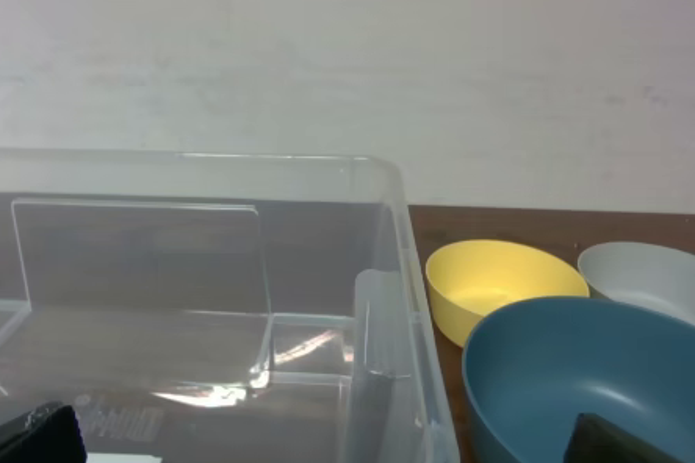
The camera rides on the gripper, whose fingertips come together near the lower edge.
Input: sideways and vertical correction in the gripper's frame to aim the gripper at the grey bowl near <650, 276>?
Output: To line the gripper up with the grey bowl near <650, 276> in its own frame, it should move 28.8 centimeters to the right and 11.9 centimeters down.
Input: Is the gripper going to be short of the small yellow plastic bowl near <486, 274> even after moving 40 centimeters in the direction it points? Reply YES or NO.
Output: NO
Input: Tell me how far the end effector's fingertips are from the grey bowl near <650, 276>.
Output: roughly 45.0 centimeters
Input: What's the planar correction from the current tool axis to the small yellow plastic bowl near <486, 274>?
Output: You'd move 14.9 centimeters to the right and 12.4 centimeters down.
